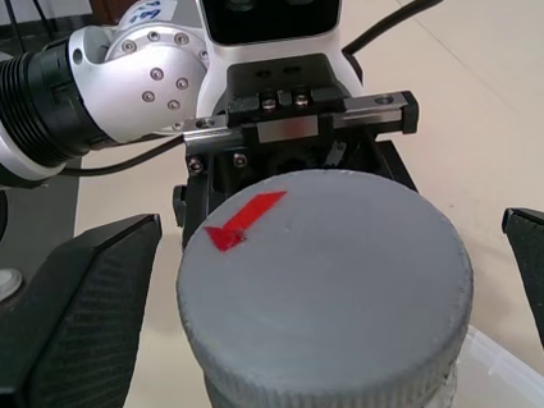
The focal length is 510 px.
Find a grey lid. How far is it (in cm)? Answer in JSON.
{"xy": [327, 321], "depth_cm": 7.2}
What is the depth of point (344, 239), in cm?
8.3
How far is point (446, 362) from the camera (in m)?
0.07
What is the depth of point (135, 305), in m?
0.08
